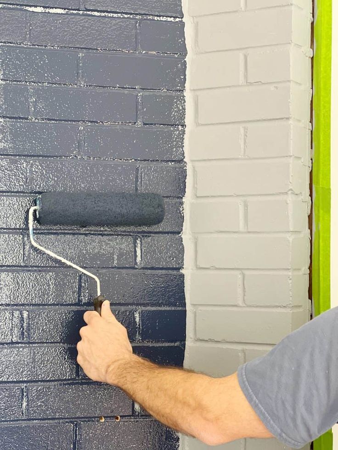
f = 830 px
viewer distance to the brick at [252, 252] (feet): 5.0
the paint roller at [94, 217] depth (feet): 4.7
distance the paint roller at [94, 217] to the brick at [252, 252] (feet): 1.0
